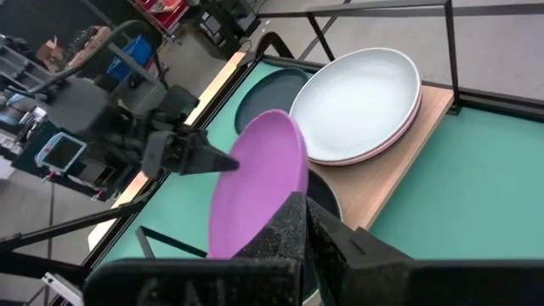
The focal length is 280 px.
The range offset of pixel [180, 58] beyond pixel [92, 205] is 0.70 m.
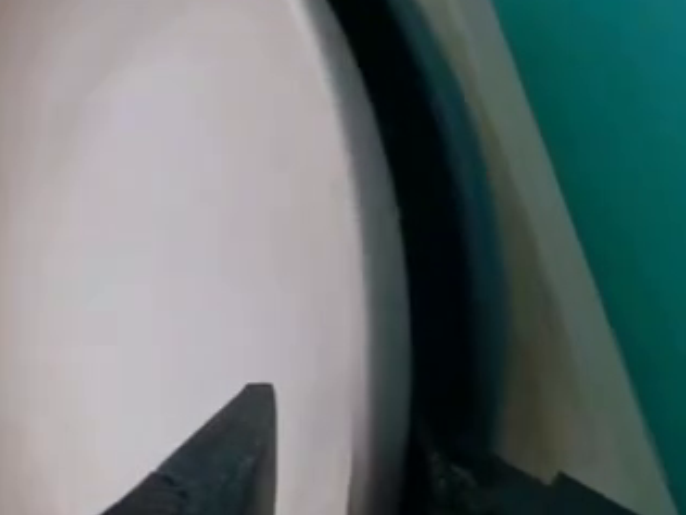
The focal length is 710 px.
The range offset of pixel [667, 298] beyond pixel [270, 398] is 0.05 m.
